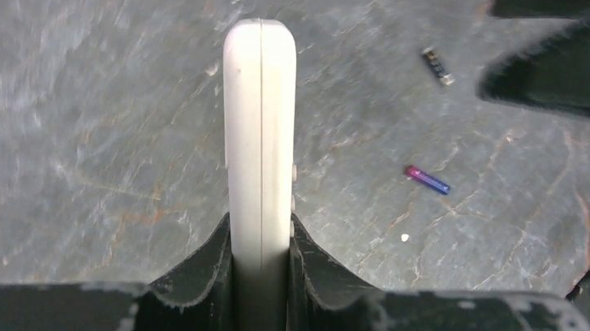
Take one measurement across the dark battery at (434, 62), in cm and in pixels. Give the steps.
Physical size: about 4.3 cm
Edges: (425, 48), (449, 84)
Size in the image = sqrt((449 - 425)^2 + (84 - 48)^2) = 43 px
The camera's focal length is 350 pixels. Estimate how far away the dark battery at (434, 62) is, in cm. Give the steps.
Depth = focal length * physical size / size in the image = 350 * 4.3 / 43 = 35.0 cm
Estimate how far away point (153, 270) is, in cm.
27.0
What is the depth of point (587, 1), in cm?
15.6
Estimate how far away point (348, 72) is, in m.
0.33
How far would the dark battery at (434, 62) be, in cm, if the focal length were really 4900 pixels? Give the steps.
Depth = focal length * physical size / size in the image = 4900 * 4.3 / 43 = 490.0 cm
